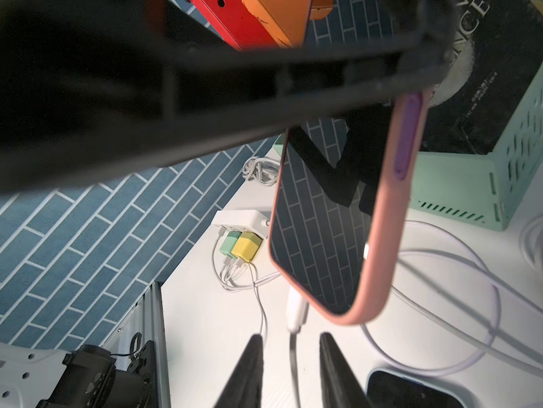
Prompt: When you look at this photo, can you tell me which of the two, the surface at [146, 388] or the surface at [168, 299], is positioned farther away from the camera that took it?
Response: Comparing the surface at [146, 388] with the surface at [168, 299], the object at greater depth is the surface at [168, 299].

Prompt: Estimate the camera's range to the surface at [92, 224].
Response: By my estimate, the surface at [92, 224] is 55.6 centimeters from the camera.

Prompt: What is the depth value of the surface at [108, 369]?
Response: The distance between the lens and the surface at [108, 369] is 35.1 centimeters.

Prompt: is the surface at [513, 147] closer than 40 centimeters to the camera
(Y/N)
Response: Y

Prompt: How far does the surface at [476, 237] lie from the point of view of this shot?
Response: The estimated depth of the surface at [476, 237] from the camera is 20.5 centimeters.

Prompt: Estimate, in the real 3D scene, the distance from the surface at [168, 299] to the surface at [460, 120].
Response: Going straight from the surface at [168, 299] to the surface at [460, 120] covers 60.5 centimeters.

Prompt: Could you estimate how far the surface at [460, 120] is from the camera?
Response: The scene depth at the surface at [460, 120] is 19.6 centimeters.

